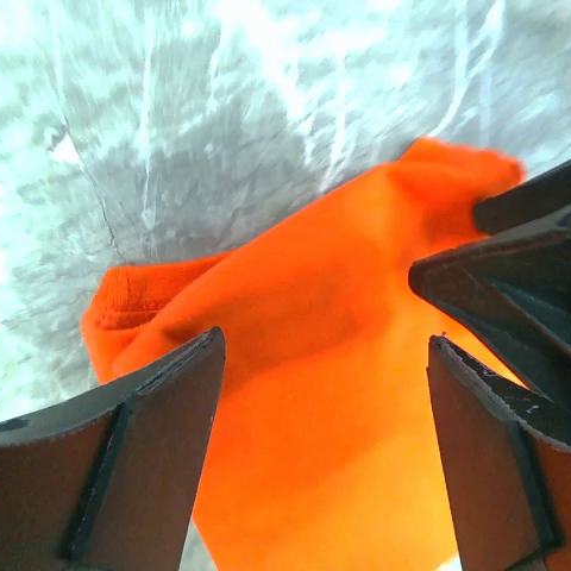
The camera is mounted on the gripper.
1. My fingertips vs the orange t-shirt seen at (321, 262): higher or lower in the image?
lower
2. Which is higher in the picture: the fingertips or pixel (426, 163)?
pixel (426, 163)
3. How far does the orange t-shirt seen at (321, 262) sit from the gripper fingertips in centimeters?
4.6
